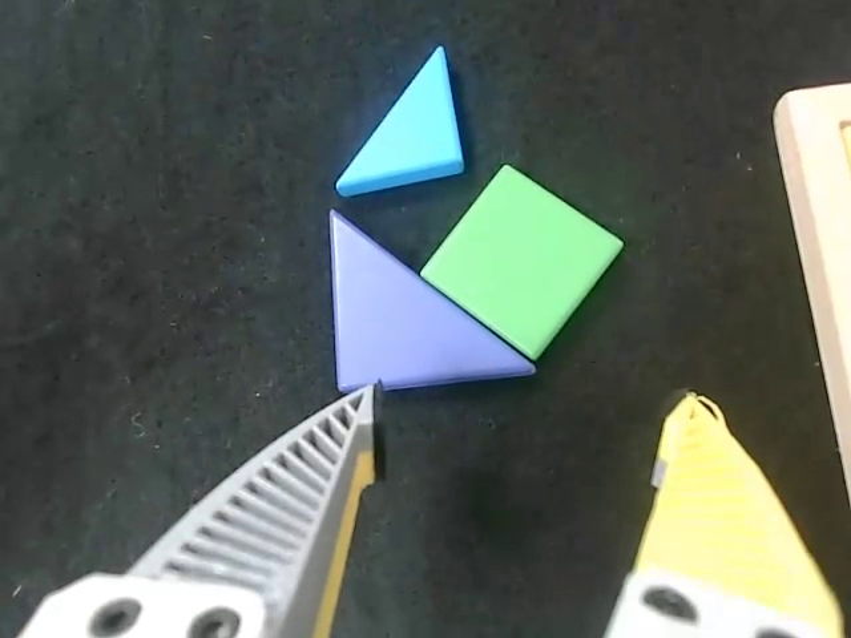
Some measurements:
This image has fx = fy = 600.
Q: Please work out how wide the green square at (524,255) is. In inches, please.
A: 1.3 in
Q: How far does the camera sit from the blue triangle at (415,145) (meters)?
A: 0.154 m
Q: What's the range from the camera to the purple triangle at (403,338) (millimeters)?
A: 141 mm
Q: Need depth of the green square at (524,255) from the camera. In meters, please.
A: 0.141 m
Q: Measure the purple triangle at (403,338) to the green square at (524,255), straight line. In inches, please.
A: 1.3 in
